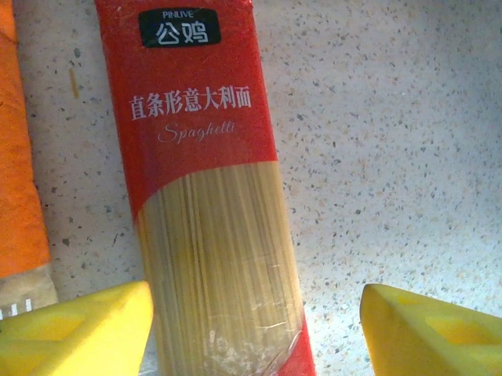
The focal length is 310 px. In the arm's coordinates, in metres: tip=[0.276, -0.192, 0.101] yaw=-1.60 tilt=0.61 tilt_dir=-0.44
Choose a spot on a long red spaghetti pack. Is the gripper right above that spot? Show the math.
Long red spaghetti pack: pixel (183, 64)
Going straight down, the gripper lands at: (225, 269)
Offset right in the image ≈ -0.021 m
Offset up in the image ≈ 0.101 m
Image right, in the arm's axes = (cos(yaw), sin(yaw)) = (cos(-1.60), sin(-1.60)) = (-0.029, -1.000)
Image up, in the arm's axes = (-sin(yaw), cos(yaw)) = (1.000, -0.029)
Move = offset right × image right + offset up × image up = -0.021 × (-0.029, -1.000) + 0.101 × (1.000, -0.029) = (0.102, 0.018) m
Target = tip + move = (0.276, -0.192) + (0.102, 0.018) = (0.378, -0.174) m
Length of the move = √(0.102² + 0.018²) = 0.104 m
Lined up (within 0.02 m)? 0.104 ≥ 0.02, so no
